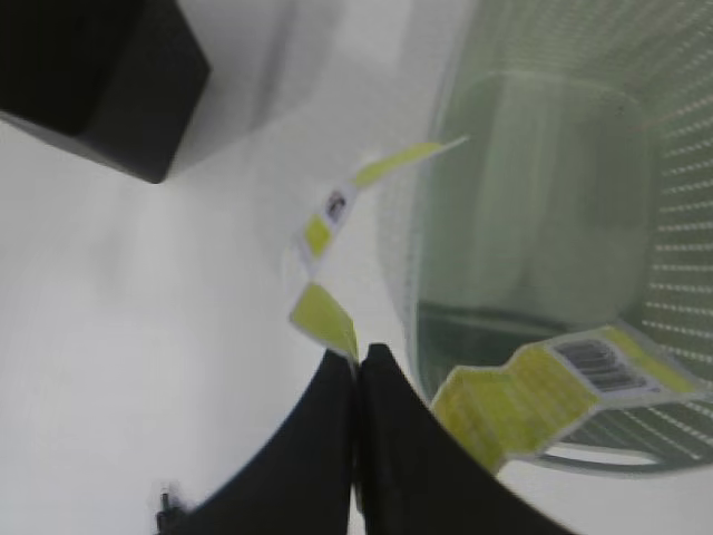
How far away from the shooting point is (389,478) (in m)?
0.07

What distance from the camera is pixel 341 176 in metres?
0.30

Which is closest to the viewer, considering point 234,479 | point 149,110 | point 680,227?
point 234,479

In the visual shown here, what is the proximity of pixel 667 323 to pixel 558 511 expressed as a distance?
11.7cm

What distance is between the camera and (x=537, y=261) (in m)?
0.30

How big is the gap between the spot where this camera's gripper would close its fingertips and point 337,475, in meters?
0.05

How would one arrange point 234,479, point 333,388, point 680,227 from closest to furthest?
point 234,479 < point 333,388 < point 680,227

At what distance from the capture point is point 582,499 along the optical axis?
301mm

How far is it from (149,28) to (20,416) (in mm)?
212

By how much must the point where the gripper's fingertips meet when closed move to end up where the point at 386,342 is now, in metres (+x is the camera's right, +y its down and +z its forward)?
(0.016, 0.027, 0.179)

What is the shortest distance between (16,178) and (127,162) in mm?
90

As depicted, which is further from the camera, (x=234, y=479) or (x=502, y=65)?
(x=502, y=65)

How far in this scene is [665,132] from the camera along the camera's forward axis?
30.3 centimetres

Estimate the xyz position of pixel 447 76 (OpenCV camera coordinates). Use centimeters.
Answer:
(4.9, -9.5, 30.7)

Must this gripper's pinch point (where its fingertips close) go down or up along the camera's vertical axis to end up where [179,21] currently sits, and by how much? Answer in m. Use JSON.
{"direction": "up", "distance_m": 0.127}

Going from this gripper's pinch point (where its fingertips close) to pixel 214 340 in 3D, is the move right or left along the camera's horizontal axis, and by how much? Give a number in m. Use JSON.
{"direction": "left", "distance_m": 0.077}

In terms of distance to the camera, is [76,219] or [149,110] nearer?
[149,110]

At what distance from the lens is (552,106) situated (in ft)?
1.00

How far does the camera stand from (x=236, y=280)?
0.981 feet

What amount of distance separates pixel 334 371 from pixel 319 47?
0.24 metres

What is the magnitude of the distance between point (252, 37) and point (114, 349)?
0.18 metres

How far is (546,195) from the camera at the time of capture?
305mm

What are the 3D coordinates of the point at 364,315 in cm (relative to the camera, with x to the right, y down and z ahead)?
(0.3, 3.8, 30.1)

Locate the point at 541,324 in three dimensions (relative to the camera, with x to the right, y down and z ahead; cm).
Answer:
(10.0, 4.3, 29.8)

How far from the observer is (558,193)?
1.001 feet

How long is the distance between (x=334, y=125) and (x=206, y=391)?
0.529 ft
